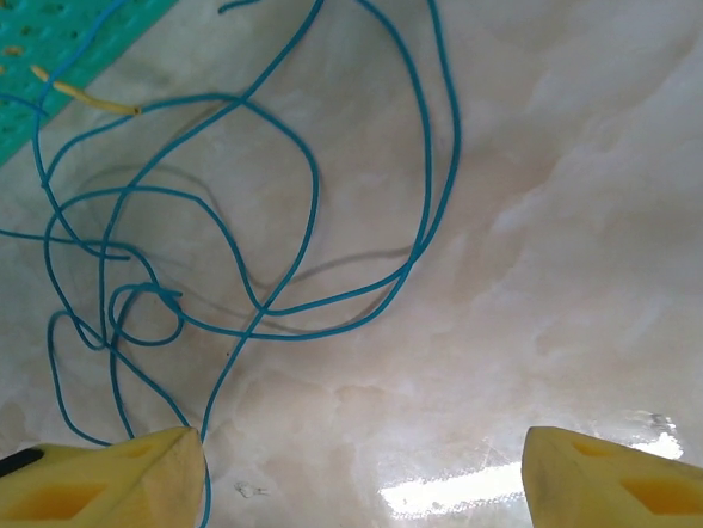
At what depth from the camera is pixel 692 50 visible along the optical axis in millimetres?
113

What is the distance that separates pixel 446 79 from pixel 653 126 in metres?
0.057

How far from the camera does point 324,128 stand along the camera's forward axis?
0.157 meters

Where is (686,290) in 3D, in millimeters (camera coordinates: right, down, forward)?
(88, 7, 120)

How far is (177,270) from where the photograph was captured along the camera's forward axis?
19.2cm

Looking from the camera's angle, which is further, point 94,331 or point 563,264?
point 94,331

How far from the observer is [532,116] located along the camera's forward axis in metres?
0.130

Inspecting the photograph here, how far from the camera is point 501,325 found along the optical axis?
0.141 m

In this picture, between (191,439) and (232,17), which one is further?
(232,17)

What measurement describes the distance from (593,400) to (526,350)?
0.075 feet

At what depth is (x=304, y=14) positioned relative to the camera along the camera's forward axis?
154 millimetres

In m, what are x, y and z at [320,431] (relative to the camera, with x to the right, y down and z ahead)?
(-0.012, 0.062, 0.174)

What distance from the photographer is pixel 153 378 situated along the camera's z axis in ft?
0.678

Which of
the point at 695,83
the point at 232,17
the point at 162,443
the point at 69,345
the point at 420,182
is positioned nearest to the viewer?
the point at 162,443

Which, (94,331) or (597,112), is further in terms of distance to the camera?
(94,331)

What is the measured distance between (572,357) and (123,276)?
0.180m

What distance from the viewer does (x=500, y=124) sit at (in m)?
0.134

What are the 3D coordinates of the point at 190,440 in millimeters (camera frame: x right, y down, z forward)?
(-30, 33, 88)

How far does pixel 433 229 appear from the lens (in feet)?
0.479

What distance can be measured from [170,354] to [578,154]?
17.2 cm

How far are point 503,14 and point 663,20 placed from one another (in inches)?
1.55

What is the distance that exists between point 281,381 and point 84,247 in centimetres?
11.3

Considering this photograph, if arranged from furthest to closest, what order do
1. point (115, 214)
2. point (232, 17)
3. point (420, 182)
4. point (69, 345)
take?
point (69, 345)
point (115, 214)
point (232, 17)
point (420, 182)
